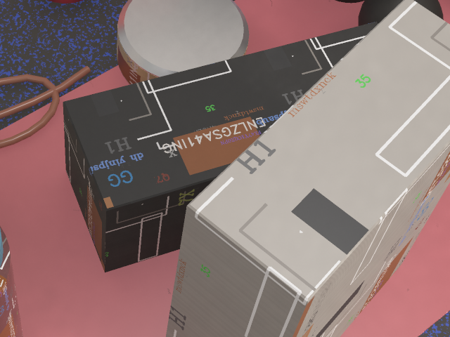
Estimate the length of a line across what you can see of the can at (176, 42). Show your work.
True size ≈ 8.3 cm
Edges: (117, 42), (247, 42)
Apparent size = 247 − 117 = 130 px
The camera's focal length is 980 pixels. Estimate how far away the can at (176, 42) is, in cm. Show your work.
Distance = focal length × true size / apparent size = 980 × 8.3 / 130 = 62.6 cm
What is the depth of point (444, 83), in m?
0.421
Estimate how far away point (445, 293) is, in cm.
58.6
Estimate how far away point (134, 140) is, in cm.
53.0
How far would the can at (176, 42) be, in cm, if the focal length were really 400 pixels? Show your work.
Distance = focal length × true size / apparent size = 400 × 8.3 / 130 = 25.5 cm
